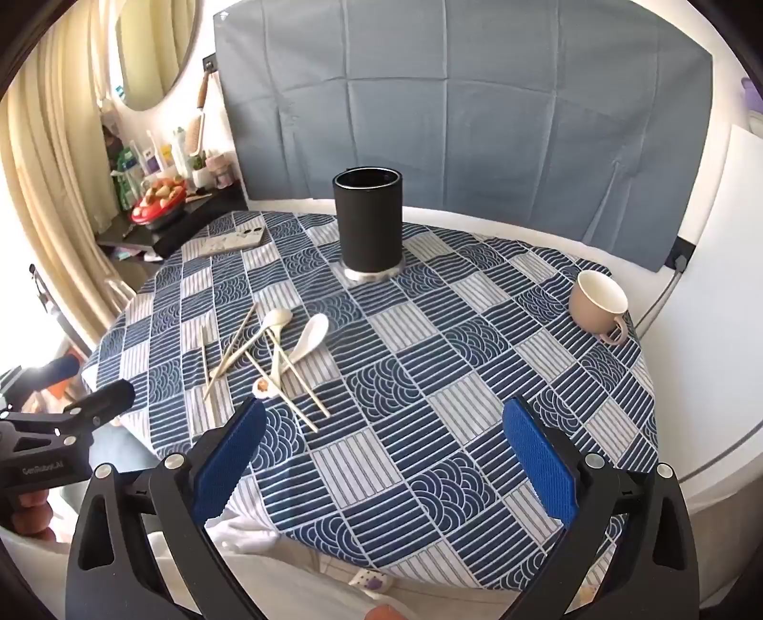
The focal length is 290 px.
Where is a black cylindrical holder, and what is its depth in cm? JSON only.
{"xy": [368, 220], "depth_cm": 40.9}
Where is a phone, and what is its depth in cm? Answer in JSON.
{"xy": [234, 241], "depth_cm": 58.9}
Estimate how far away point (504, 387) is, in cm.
33.6
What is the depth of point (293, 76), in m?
0.471
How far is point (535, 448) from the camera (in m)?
0.081
